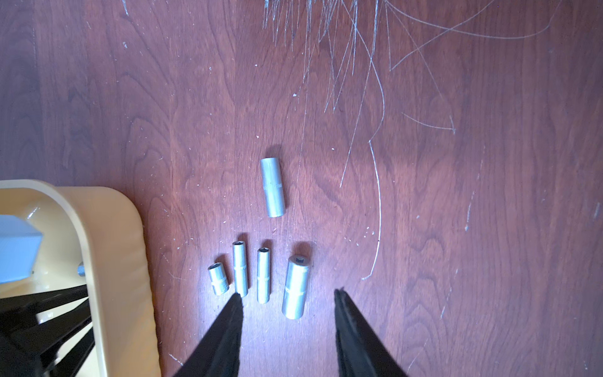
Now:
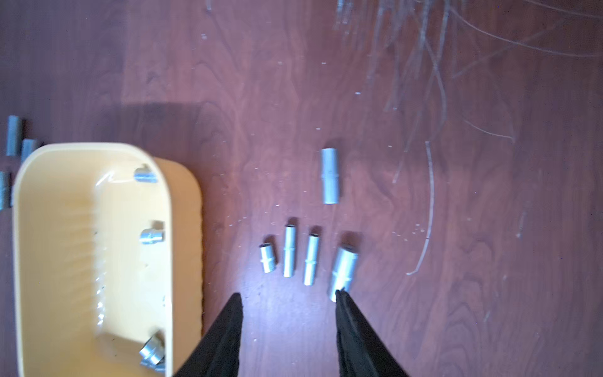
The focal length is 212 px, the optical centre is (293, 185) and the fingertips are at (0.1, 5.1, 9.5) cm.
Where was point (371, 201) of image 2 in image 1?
[319, 208]
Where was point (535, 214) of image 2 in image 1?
[480, 205]
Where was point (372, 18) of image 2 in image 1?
[301, 12]
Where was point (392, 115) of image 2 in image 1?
[332, 115]
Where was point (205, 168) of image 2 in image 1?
[144, 189]
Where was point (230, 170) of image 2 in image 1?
[170, 189]
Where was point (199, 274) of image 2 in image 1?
[149, 303]
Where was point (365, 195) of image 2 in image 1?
[313, 202]
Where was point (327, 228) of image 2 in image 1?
[278, 241]
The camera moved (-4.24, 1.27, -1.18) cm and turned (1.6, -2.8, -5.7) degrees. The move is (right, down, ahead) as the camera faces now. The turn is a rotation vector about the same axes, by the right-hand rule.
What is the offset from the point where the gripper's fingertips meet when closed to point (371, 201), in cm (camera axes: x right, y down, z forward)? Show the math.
Match in image 1: (319, 208)
Lens distortion: small
Without the rotation = (319, 208) rotated by (-1.6, 2.8, 5.7) degrees = (327, 217)
Parallax in x = 327 - 371 = -44 px
Pixels from centre = 327 - 293 = 34 px
Depth = (focal length · move right - pixels from centre · move ahead) / parallax = (212 · (-4.24) - 34 · (-1.18)) / (-44) = (-898.88 - (-40.12)) / (-44) = -858.76 / (-44) = 19.5 cm
Right of the camera = (x - centre x) · depth / focal length = (371 - 293) · 19.5 / 212 = 7.2 cm
Down from the camera = (y - centre y) · depth / focal length = (201 - 185) · 19.5 / 212 = 1.5 cm
Offset = (right, down, depth) - fingertips = (7.2, 1.5, 19.5) - (0.1, 5.1, 9.5) = (7.1, -3.6, 10.0) cm
If I closed now, would that point be between the fingertips? no
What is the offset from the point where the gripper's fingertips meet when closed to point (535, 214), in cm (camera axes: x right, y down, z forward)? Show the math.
Match in image 1: (480, 205)
Lens distortion: small
Without the rotation = (480, 205) rotated by (-1.6, 2.8, 5.7) degrees = (497, 232)
Parallax in x = 497 - 535 = -38 px
Pixels from centre = 497 - 293 = 204 px
Depth = (focal length · move right - pixels from centre · move ahead) / parallax = (212 · (-4.24) - 204 · (-1.18)) / (-38) = (-898.88 - (-240.72)) / (-38) = -658.16 / (-38) = 17.3 cm
Right of the camera ≈ 19.9 cm
Down from the camera ≈ 2.2 cm
Offset = (right, down, depth) - fingertips = (19.9, 2.2, 17.3) - (0.1, 5.1, 9.5) = (19.8, -2.9, 7.8) cm
If I closed now, would that point be between the fingertips? no
